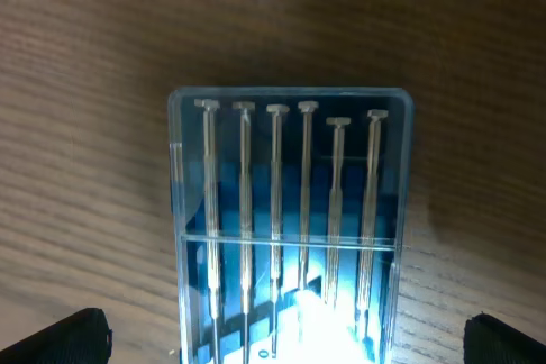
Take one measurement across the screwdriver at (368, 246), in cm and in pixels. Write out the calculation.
Real span ≈ 7.8 cm
Endpoints: (363, 338), (377, 110)
Apparent span = √((377 − 363)² + (338 − 110)²) = 228 px
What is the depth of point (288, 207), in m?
0.120
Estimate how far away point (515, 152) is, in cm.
11.5
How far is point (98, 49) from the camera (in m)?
0.124
